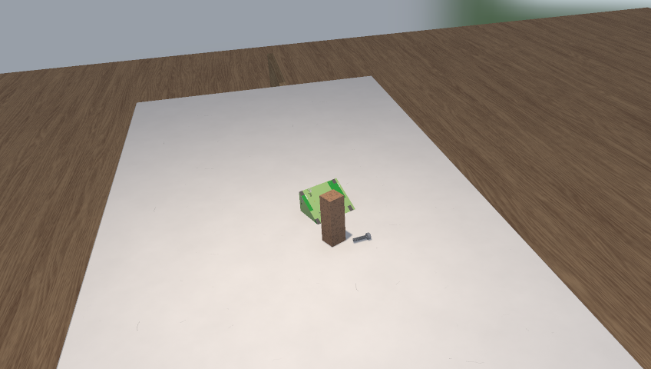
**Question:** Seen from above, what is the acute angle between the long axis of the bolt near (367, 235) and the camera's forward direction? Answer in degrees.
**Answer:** 70 deg.

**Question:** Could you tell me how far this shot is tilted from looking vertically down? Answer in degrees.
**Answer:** 61 deg.

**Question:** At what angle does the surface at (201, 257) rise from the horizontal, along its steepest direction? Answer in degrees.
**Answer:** 0 deg.

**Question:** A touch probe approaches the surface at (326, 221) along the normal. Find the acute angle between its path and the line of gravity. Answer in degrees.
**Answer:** 90 deg.

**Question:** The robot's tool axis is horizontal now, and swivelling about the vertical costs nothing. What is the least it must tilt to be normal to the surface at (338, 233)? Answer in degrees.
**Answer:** 0 deg.

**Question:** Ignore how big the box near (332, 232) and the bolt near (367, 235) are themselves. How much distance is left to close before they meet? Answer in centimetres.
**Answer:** 1.0 centimetres.

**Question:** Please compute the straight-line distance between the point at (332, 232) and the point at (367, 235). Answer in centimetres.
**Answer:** 5.4 centimetres.

